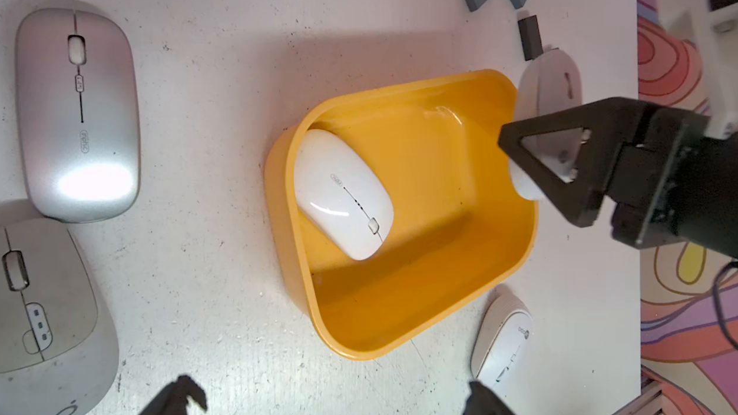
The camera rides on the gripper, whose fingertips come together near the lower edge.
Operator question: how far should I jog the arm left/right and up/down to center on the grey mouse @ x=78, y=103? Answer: left by 13 centimeters, up by 3 centimeters
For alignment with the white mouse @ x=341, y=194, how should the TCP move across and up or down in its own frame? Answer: right by 1 centimeter, down by 5 centimeters
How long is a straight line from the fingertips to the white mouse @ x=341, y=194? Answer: ~20 centimeters
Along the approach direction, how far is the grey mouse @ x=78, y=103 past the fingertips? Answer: ~15 centimeters
